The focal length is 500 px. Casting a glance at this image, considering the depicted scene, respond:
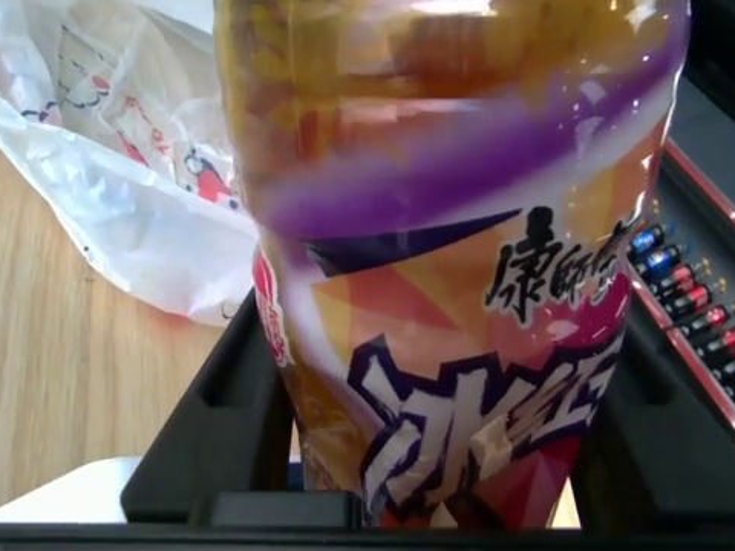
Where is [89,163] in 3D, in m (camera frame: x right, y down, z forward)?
(-0.119, -0.048, 0.216)

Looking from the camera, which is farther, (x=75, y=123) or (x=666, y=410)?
(x=75, y=123)

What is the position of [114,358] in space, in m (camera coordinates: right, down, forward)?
(-0.098, 0.032, 0.194)

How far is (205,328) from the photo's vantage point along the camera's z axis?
26.1 cm

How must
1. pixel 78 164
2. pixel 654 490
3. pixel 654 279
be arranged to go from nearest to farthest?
pixel 654 490 → pixel 78 164 → pixel 654 279

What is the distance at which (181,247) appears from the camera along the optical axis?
0.796 ft

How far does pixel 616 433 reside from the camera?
7.5 cm

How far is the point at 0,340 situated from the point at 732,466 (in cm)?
19.0

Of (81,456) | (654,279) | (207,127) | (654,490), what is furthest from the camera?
(654,279)

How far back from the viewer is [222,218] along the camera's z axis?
0.278 metres

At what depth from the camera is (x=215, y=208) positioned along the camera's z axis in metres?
0.273

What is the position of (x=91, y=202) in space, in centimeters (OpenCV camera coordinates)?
(-11.6, -3.1, 21.1)

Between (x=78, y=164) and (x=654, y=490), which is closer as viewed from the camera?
(x=654, y=490)

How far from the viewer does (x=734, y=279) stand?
1.675 meters

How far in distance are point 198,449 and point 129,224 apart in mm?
178

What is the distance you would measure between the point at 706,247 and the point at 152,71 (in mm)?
1972

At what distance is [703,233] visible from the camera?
70.10 inches

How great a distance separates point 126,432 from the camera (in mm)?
178

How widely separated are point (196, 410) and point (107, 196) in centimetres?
17.6

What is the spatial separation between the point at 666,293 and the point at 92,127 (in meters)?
1.805

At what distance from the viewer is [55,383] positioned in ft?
0.546

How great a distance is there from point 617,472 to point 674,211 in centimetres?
212.5
